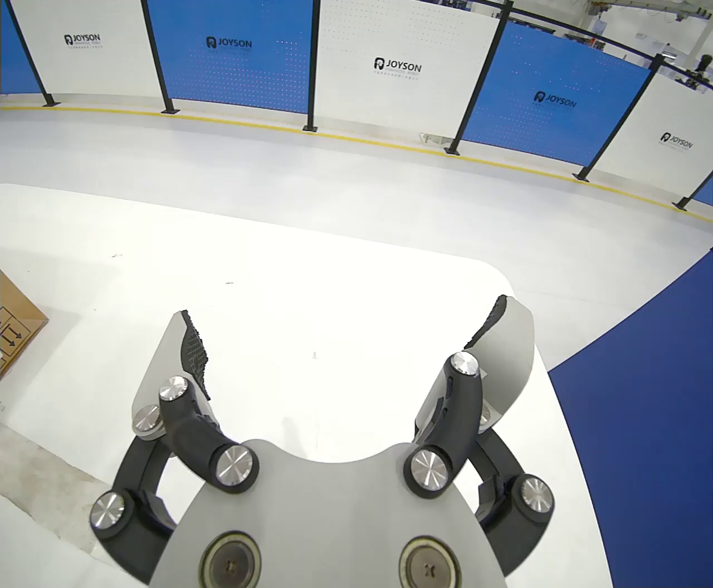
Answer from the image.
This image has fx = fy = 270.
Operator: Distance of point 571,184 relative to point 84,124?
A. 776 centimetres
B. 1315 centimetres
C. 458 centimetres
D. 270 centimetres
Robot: C
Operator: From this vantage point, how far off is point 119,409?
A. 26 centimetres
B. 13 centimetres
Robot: A
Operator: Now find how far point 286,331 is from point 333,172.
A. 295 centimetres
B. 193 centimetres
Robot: B
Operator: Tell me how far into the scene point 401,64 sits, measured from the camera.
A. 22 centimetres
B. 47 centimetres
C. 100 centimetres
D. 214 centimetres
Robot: D
